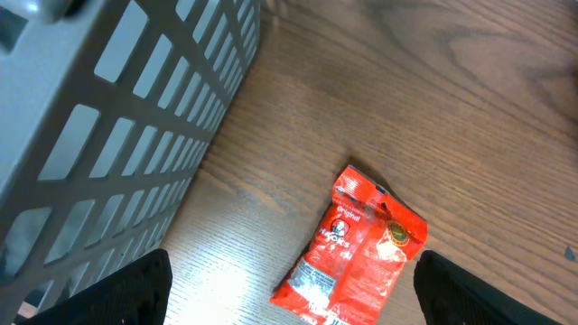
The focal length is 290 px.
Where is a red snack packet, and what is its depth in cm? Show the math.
Location: (370, 237)
Opposite edges: (314, 236), (396, 281)
Size in pixels = sqrt((396 - 314)**2 + (281 - 236)**2) = 94 px
Real size ~ 9.2 cm
Depth = focal length * real size / size in pixels = 290 * 9.2 / 94 = 28.4 cm
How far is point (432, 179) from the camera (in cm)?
32.6
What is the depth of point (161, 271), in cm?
9.1
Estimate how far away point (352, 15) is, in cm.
33.3
